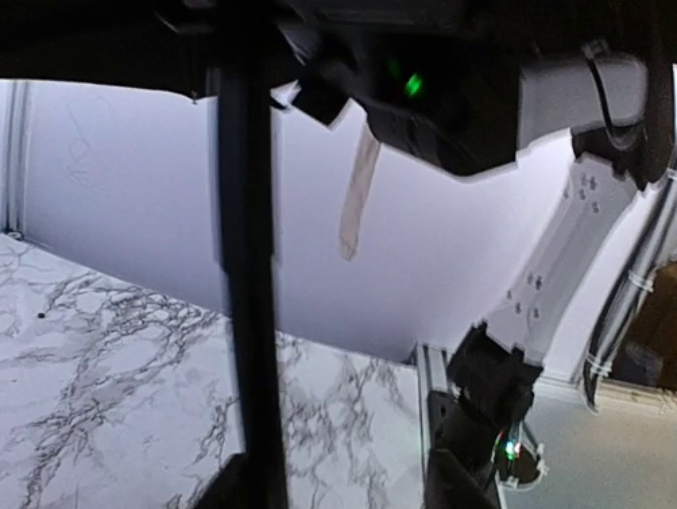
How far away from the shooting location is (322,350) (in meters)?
0.594

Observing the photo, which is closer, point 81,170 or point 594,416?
point 594,416

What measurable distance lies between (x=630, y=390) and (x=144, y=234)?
0.858 metres

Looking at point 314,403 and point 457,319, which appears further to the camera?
point 457,319

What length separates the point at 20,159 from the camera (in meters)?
0.633

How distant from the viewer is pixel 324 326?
2.237 ft

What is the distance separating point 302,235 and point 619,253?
18.58 inches

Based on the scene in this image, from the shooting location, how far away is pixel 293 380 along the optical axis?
1.702 feet

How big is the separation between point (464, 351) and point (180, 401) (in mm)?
289

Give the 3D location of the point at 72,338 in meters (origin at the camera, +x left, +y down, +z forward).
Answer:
(0.309, 0.100, 0.463)

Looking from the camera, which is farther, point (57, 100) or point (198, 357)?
point (57, 100)

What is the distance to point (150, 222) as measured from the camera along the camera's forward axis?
64.9 centimetres

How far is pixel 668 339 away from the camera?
2.383 metres

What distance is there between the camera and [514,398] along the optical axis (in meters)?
0.383

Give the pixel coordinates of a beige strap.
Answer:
(358,195)

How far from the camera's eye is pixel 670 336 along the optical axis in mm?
2377

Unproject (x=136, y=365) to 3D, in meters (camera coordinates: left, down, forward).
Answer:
(0.222, 0.124, 0.461)

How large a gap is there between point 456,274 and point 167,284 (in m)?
0.439
